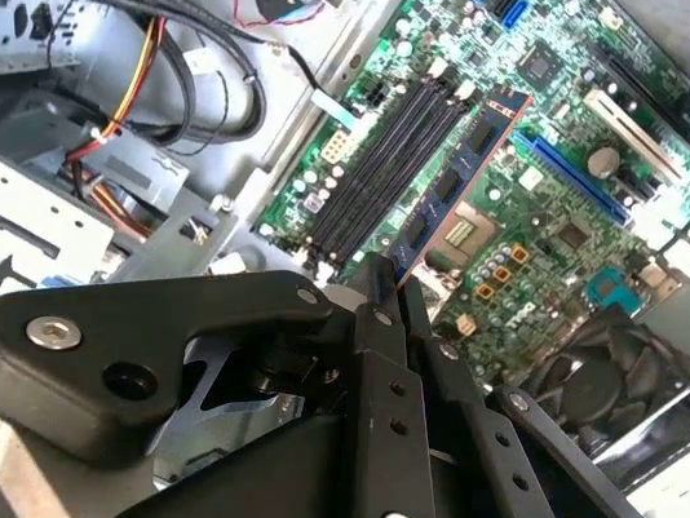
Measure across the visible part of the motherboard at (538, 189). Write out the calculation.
Physical size ≈ 25.2 cm
Endpoints: (361, 70), (676, 282)
Apparent size = √((676 - 361)² + (282 - 70)²) = 380 px
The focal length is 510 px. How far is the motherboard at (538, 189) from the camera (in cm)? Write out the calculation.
Distance from the camera = focal length · physical size / apparent size = 510 · 25.2 / 380 = 33.8 cm
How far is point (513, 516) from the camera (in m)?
0.073
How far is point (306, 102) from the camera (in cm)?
33.3
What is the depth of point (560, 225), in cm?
35.9
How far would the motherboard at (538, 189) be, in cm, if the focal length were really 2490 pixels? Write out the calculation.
Distance from the camera = focal length · physical size / apparent size = 2490 · 25.2 / 380 = 165.1 cm
